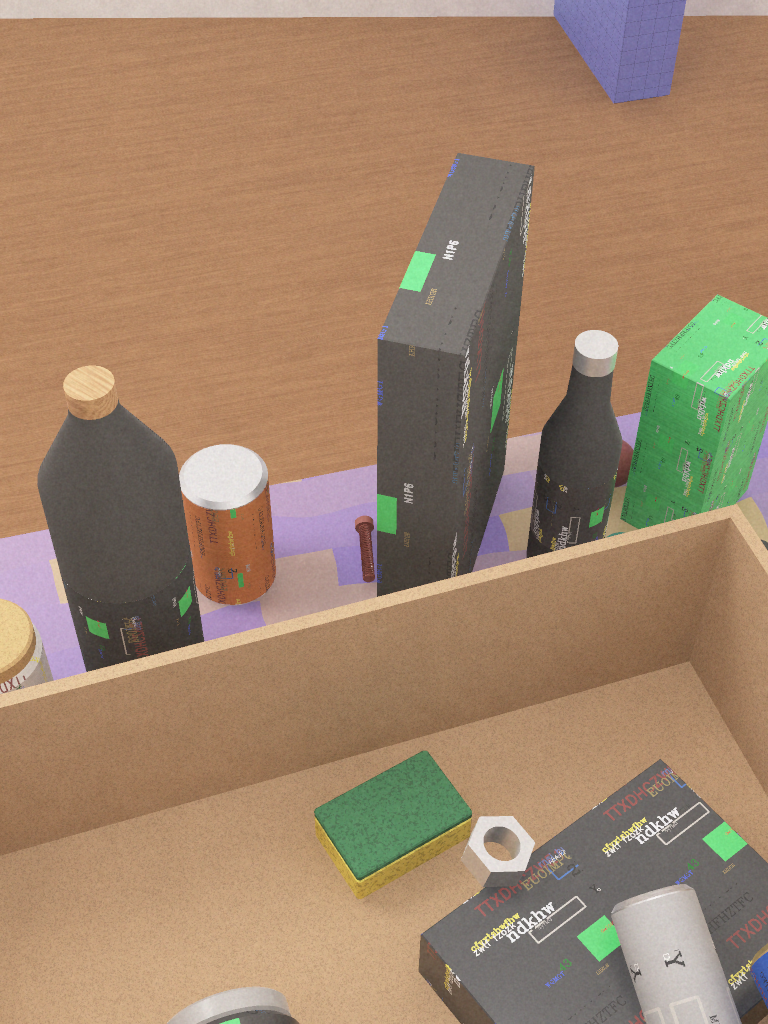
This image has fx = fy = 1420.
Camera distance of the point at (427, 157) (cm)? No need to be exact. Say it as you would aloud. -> two hundred seventy-six centimetres
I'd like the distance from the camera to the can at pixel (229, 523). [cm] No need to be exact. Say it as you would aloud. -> one hundred four centimetres
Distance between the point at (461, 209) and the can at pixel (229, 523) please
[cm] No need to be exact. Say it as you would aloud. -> twenty-eight centimetres
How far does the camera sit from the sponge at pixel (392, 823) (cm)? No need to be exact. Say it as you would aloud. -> ninety-five centimetres
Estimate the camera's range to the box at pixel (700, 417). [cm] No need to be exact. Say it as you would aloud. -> one hundred five centimetres
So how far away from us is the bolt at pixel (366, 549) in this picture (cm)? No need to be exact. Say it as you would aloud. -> one hundred fourteen centimetres
